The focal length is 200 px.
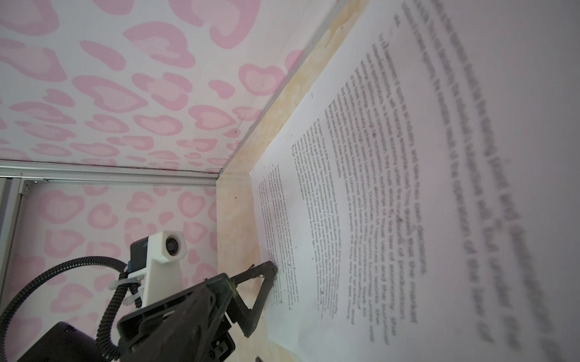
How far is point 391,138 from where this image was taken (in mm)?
119

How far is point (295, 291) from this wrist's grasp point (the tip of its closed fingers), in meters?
0.12

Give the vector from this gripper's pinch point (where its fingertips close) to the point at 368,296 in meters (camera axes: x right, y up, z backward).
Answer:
(0.052, -0.018, -0.035)

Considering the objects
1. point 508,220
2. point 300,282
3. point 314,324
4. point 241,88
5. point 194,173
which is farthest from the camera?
point 194,173

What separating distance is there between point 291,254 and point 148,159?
43.8cm

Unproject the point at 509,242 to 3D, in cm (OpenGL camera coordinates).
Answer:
(8.4, -2.1, -7.6)

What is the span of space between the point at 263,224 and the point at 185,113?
0.693 feet

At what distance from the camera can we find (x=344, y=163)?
5.92 inches

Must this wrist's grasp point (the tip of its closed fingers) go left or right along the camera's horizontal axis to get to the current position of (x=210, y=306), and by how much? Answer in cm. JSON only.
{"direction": "left", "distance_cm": 3.3}

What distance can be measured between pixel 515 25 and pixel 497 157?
0.05m

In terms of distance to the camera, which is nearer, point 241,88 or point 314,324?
point 314,324

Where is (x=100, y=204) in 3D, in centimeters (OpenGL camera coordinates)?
(-44.9, -5.0, -48.5)

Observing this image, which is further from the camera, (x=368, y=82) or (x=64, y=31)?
(x=64, y=31)

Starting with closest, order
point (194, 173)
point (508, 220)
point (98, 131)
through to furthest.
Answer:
point (508, 220), point (98, 131), point (194, 173)

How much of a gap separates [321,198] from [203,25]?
0.19 meters

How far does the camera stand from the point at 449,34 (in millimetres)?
96

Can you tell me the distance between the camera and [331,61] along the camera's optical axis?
0.545ft

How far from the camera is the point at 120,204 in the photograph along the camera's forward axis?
1.651 feet

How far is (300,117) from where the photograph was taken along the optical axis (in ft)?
0.67

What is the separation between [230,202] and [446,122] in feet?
1.26

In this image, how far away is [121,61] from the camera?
0.749ft

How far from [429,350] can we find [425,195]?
0.07m

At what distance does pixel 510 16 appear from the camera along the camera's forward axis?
78 millimetres

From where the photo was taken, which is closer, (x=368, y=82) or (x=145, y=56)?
(x=368, y=82)

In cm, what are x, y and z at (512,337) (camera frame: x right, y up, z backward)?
(8.3, -5.4, -7.5)

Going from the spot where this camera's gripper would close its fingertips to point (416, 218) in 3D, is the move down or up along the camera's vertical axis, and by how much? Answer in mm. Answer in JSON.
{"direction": "up", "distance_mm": 33}

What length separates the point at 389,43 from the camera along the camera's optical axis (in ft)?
0.40
